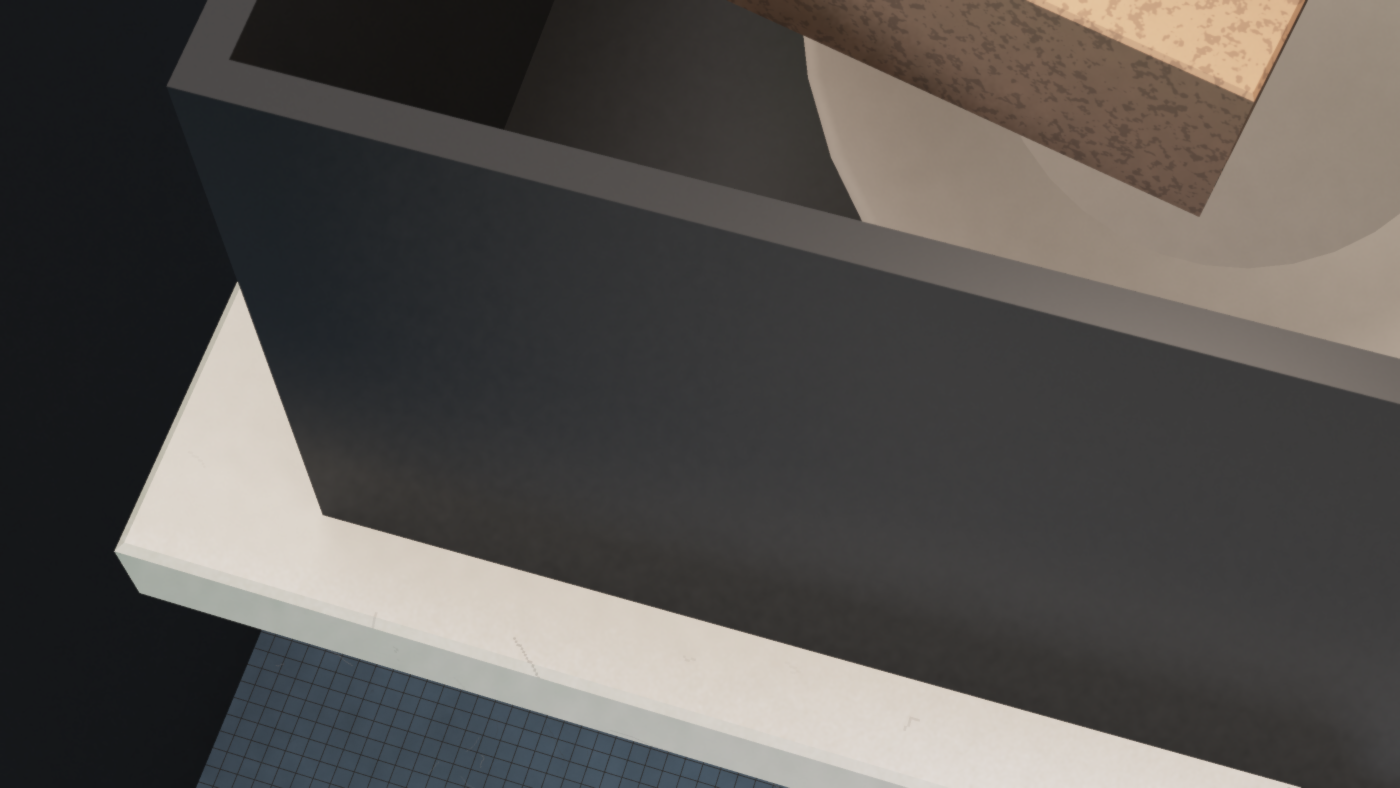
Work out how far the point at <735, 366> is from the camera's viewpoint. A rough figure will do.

36 centimetres

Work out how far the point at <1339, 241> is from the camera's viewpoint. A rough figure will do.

47 centimetres

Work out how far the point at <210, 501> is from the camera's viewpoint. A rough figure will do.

49 centimetres

